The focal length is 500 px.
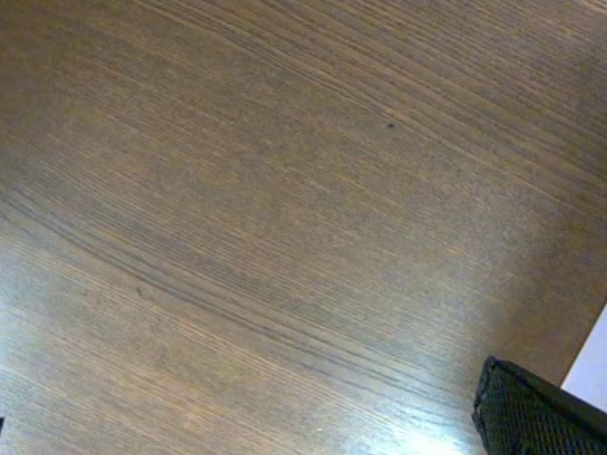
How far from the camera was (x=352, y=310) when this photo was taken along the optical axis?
1.113ft

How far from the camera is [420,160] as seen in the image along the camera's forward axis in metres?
0.32

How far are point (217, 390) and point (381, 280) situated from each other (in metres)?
0.14

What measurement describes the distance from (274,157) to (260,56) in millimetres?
62

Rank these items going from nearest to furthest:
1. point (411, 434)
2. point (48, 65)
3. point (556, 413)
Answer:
point (556, 413) < point (48, 65) < point (411, 434)

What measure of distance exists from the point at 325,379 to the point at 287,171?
0.14 metres

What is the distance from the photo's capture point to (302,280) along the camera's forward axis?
334 mm

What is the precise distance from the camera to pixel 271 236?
32.7 cm

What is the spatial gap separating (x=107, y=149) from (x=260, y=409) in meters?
0.21

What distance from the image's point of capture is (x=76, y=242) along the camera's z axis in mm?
324

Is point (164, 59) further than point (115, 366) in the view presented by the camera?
No

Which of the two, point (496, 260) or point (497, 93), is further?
point (496, 260)

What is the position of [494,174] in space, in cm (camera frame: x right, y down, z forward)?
(11.6, -3.3, 32.3)

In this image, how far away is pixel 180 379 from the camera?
1.138ft

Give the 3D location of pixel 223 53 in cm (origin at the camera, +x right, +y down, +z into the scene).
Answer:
(-4.9, -10.7, 30.3)

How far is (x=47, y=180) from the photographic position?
315mm

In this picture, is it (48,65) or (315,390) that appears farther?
(315,390)

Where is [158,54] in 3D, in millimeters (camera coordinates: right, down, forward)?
(-90, -107, 302)

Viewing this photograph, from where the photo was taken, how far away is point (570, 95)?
0.32 meters

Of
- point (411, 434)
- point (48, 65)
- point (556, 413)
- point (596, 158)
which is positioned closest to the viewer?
point (556, 413)

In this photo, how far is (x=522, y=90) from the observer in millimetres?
314

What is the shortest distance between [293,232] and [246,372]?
0.339ft

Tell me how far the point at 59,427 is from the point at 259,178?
0.773ft
